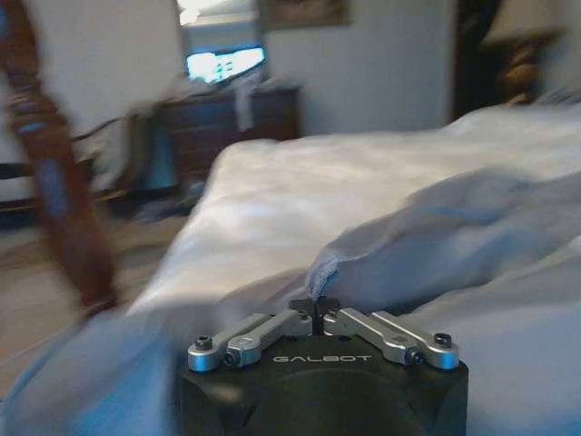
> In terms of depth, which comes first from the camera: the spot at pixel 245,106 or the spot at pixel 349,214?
spot at pixel 349,214
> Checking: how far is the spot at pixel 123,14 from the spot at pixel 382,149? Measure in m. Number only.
2.95
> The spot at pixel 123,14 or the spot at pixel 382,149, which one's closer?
spot at pixel 382,149
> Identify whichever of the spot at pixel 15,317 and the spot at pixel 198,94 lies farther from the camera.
spot at pixel 198,94
